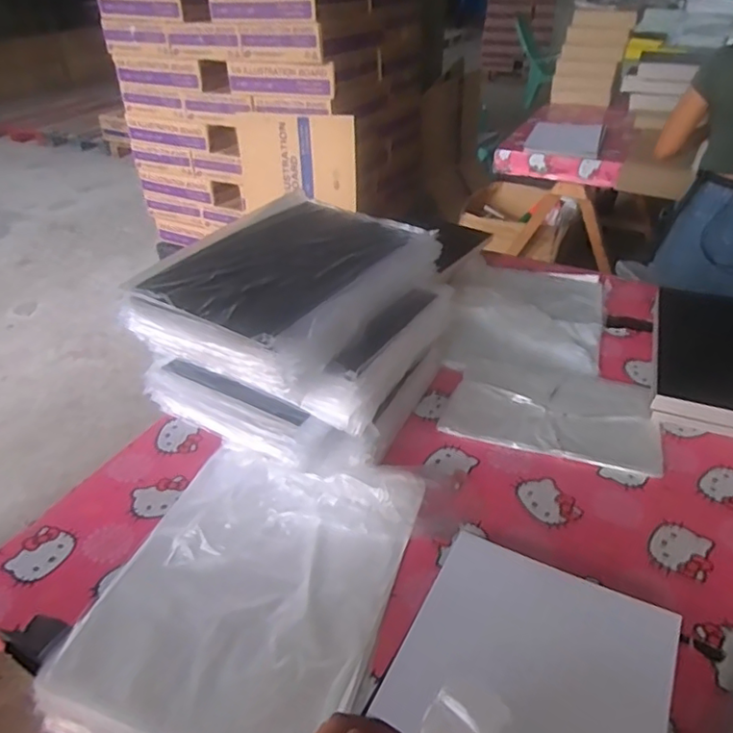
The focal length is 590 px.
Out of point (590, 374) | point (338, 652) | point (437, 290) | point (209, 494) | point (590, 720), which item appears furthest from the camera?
point (590, 374)

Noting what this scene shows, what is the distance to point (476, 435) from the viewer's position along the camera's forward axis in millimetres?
951

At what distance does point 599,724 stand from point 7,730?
1570 millimetres

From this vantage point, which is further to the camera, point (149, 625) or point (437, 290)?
point (437, 290)

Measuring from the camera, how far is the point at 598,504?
2.753 feet

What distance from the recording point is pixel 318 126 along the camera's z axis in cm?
275.6

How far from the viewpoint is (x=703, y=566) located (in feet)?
2.475

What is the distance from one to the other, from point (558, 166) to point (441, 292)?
5.235 ft

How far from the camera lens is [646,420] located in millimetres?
975

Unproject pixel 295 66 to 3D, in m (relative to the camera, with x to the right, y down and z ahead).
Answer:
(-0.316, -1.339, 2.624)

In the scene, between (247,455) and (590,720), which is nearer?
(590,720)

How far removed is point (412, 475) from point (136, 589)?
40.0 cm

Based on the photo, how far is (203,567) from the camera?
76.3 cm

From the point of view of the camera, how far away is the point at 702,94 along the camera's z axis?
1736mm

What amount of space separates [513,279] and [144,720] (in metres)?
1.117

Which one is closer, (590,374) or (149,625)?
(149,625)

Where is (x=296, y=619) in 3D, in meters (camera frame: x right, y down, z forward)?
(-0.084, 0.304, 0.706)

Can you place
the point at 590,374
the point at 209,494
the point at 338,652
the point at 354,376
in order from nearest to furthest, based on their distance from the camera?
the point at 338,652 < the point at 354,376 < the point at 209,494 < the point at 590,374

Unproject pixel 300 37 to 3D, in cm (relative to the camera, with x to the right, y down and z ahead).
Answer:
(-28.5, -142.4, 253.8)

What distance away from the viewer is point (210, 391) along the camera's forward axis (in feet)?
2.913

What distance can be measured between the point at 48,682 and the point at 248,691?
0.723 ft

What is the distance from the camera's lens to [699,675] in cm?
64.3

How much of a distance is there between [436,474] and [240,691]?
39.7cm
